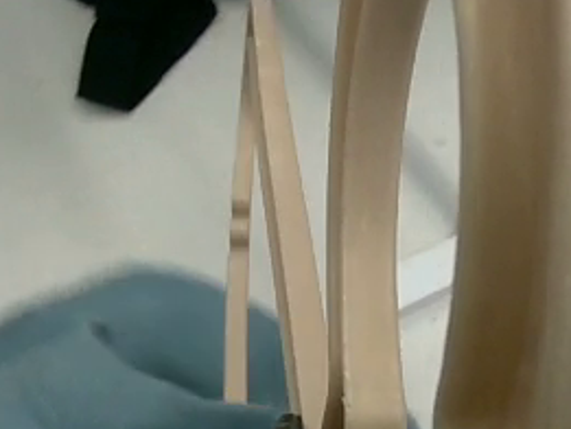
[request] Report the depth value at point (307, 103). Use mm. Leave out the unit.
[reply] 629
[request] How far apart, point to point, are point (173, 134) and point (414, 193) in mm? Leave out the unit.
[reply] 170
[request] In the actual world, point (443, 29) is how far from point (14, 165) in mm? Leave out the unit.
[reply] 336
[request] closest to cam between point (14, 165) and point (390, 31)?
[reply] point (390, 31)
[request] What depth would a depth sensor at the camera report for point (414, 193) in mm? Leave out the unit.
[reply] 599
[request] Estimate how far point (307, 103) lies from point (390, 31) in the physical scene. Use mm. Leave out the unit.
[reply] 513
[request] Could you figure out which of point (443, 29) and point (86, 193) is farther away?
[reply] point (443, 29)
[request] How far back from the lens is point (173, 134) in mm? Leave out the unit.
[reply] 604
